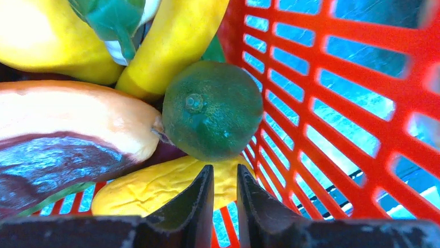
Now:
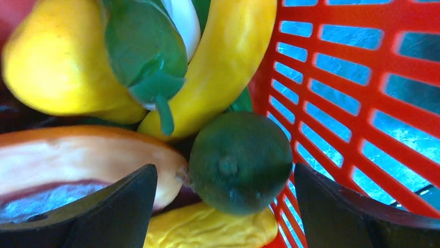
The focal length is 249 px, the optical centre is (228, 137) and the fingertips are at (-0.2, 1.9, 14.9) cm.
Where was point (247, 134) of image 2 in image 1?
[213, 76]
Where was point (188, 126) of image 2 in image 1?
[159, 77]
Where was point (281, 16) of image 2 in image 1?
out of view
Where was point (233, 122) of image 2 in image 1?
[201, 67]
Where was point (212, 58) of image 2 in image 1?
[175, 2]
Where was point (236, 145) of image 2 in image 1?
[202, 84]
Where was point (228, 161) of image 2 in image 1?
[194, 96]
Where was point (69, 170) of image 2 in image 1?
[41, 121]
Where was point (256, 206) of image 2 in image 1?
[228, 146]
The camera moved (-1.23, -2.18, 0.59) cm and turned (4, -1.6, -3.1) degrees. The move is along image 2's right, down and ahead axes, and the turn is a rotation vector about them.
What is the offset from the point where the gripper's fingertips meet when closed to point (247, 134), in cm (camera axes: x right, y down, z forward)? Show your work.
Match in image 1: (213, 76)
Lens distortion: small
With the camera's turn undone = (213, 76) rotated by (-4, 1.6, 3.1) degrees = (223, 94)
Shift in y = 94 - 134 = -40 px
Pixels from centre = 94 - 137 = -43 px
Depth = (focal length × move down - pixels from centre × move ahead) / shift = (249 × (-2.18) - (-43) × 0.59) / (-40) = (-542.82 - (-25.37)) / (-40) = -517.45 / (-40) = 12.9 cm
Right of the camera = (x - centre x) × depth / focal length = (247 - 228) × 12.9 / 249 = 1.0 cm
Down from the camera = (y - centre y) × depth / focal length = (134 - 137) × 12.9 / 249 = -0.2 cm
From the fingertips = (right, down, depth) - fingertips = (1.0, -0.2, 12.9) - (-0.2, 1.9, 14.9) = (1.2, -2.1, -2.0) cm
Between the fingers? no
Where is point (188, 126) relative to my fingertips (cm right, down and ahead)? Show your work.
Match in image 1: (159, 77)
Lens distortion: small
With the camera's turn undone = (159, 77) rotated by (-4, 1.6, 3.1) degrees = (170, 92)
Shift in y = 92 - 126 = -34 px
Pixels from centre = 92 - 137 = -45 px
Depth = (focal length × move down - pixels from centre × move ahead) / shift = (249 × (-2.18) - (-45) × 0.59) / (-34) = (-542.82 - (-26.55)) / (-34) = -516.27 / (-34) = 15.2 cm
Right of the camera = (x - centre x) × depth / focal length = (188 - 228) × 15.2 / 249 = -2.4 cm
Down from the camera = (y - centre y) × depth / focal length = (126 - 137) × 15.2 / 249 = -0.7 cm
From the fingertips = (right, down, depth) - fingertips = (-2.4, -0.7, 15.2) - (-0.2, 1.9, 14.9) = (-2.2, -2.6, 0.3) cm
Between the fingers? no
